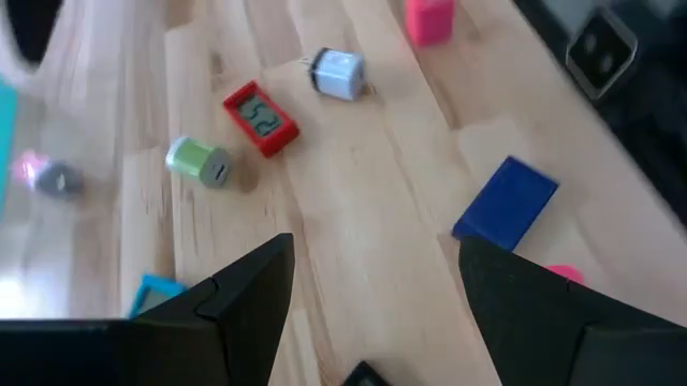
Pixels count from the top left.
Exchanging the pink plug block near [433, 21] with the red digital clock, does the pink plug block near [433, 21] travel toward the image's right or left side? Left
Is the x-value of the pink plug block near [433, 21] larger than that of the red digital clock in the image? Yes
Treated as a south-up map, would the red digital clock lie to the south of the pink plug block near [433, 21]? No
